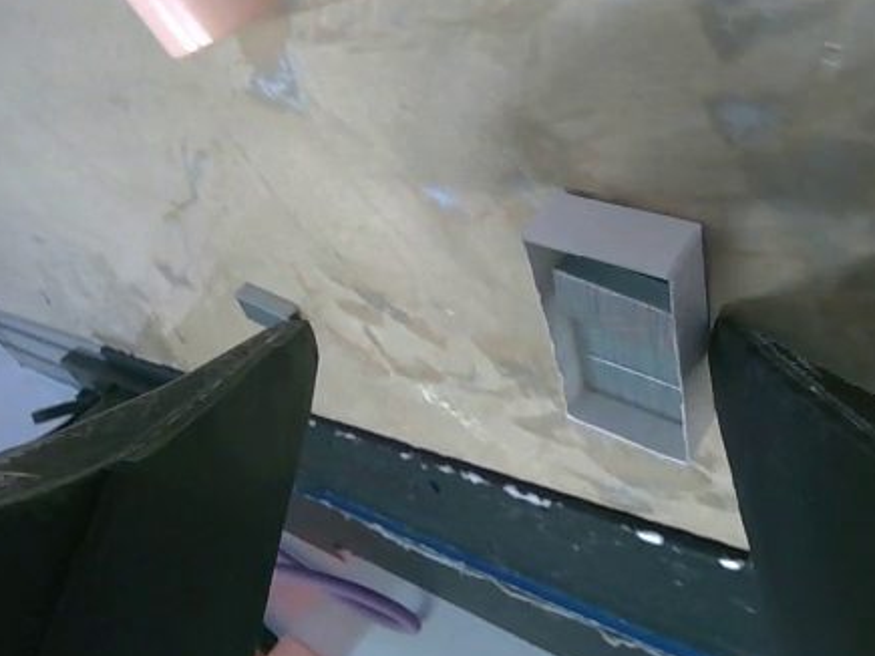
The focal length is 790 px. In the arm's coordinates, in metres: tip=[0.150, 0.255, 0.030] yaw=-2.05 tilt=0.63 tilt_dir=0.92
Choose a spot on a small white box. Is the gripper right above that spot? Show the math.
Small white box: at (616, 270)
Spot straight below the gripper: (534, 313)
Gap right in the picture: about 0.013 m
Gap up in the picture: about 0.016 m
Picture right, in the arm's axes = (cos(yaw), sin(yaw)) = (cos(-2.05), sin(-2.05)) = (-0.461, -0.887)
Picture up, in the arm's axes = (-sin(yaw), cos(yaw)) = (0.887, -0.461)
Move = gap right * picture right + gap up * picture up = 0.013 * (-0.461, -0.887) + 0.016 * (0.887, -0.461) = (0.008, -0.019) m
New position = tip + move = (0.150, 0.255) + (0.008, -0.019) = (0.158, 0.236) m
Length of the move = sqrt(0.008^2 + (-0.019)^2) = 0.021 m
Lined up (within 0.02 m)? 0.021 >= 0.02, so no
